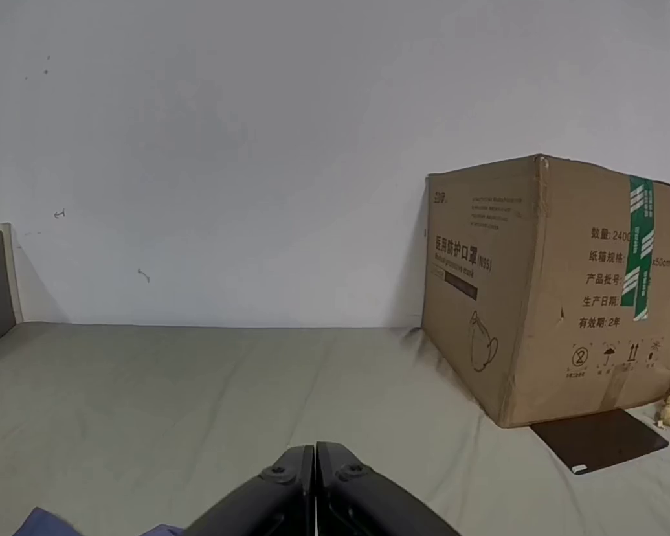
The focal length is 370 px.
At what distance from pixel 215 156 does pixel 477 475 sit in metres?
1.061

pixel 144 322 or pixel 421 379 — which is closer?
pixel 421 379

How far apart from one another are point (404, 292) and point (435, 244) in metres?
0.208

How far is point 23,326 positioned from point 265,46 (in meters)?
1.296

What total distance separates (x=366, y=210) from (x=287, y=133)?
0.340 meters

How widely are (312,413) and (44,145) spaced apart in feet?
4.161

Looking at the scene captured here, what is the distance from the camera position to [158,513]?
0.375 metres

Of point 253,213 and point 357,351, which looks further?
point 253,213

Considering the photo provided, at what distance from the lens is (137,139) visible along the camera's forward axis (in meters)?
1.032

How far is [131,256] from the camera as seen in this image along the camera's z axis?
1.096 meters

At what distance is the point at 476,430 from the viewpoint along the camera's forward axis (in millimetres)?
599

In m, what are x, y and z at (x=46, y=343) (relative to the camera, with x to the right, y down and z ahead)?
(-0.894, 0.223, 0.894)

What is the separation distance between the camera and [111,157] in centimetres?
103.2

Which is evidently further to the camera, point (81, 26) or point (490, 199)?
point (81, 26)

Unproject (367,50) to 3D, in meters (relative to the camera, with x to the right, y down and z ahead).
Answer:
(0.107, -0.690, 1.040)

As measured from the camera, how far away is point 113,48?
96.0 cm

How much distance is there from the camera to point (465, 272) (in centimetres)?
85.0

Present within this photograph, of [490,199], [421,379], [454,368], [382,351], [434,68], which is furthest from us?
[434,68]

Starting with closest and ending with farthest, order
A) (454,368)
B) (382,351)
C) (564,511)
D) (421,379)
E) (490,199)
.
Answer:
(564,511) → (490,199) → (421,379) → (454,368) → (382,351)

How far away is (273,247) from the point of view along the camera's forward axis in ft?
3.711

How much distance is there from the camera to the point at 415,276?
3.885 feet

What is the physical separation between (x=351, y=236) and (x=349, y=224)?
0.037m

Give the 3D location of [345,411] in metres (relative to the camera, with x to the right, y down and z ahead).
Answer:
(0.021, 0.274, 0.670)
